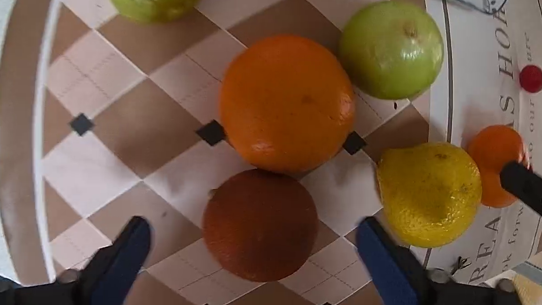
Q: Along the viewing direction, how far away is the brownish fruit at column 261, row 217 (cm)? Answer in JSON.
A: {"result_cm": 11.1}
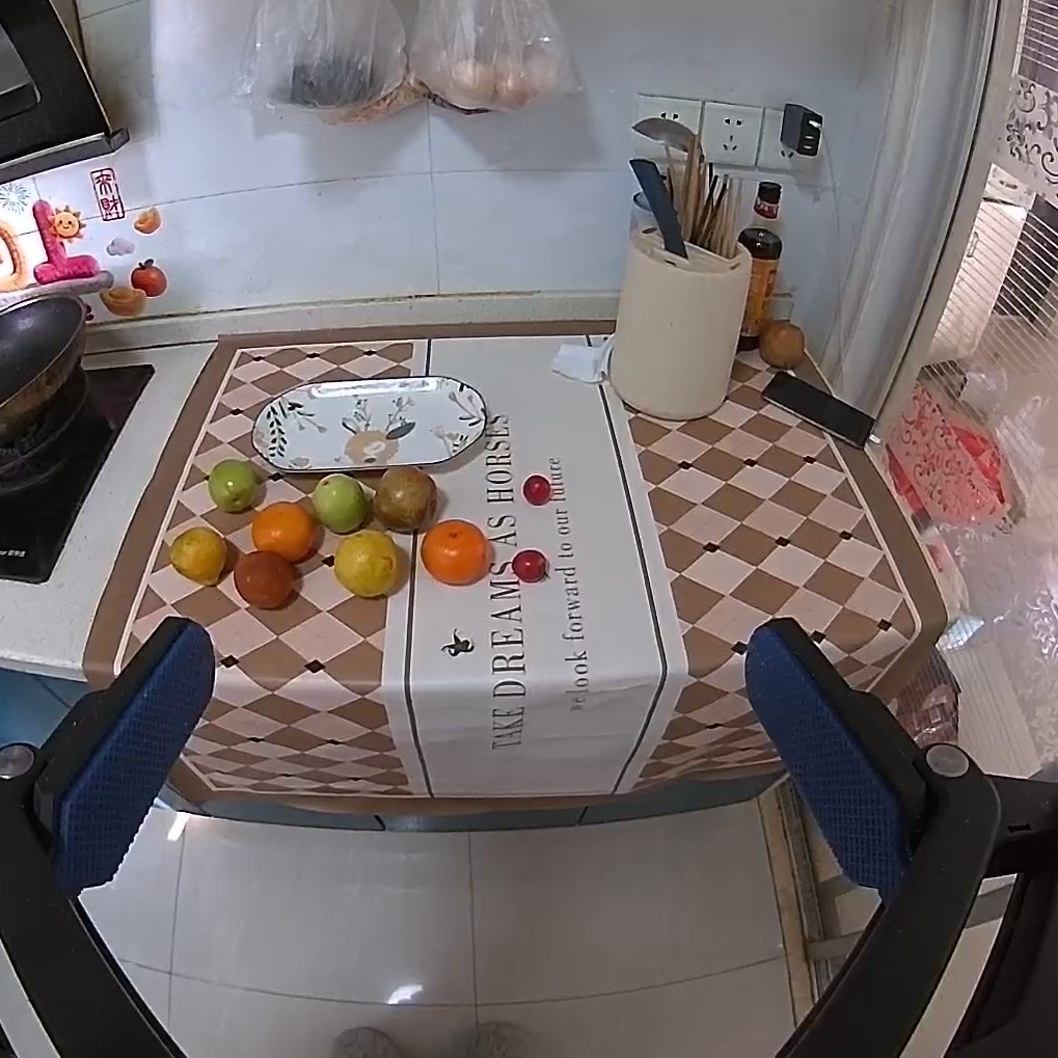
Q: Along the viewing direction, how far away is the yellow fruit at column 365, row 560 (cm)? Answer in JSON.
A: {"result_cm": 56.8}
